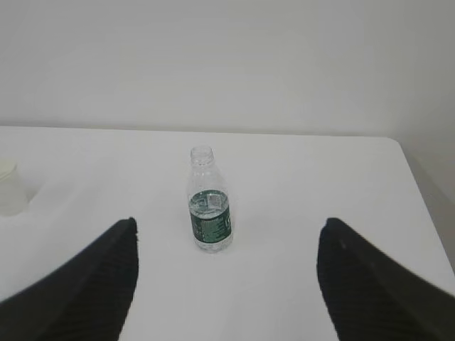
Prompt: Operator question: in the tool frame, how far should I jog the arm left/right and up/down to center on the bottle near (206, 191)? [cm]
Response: The sideways and vertical offset from the gripper's axis to the bottle near (206, 191) is 2.1 centimetres left and 16.6 centimetres down.

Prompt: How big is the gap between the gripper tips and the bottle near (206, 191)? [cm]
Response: Around 35.8 centimetres, I'd say.

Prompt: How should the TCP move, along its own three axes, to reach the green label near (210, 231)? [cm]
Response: Move 1.6 centimetres left, 22.9 centimetres down and 31.2 centimetres forward.

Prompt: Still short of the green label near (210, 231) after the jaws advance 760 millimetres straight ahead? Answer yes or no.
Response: no

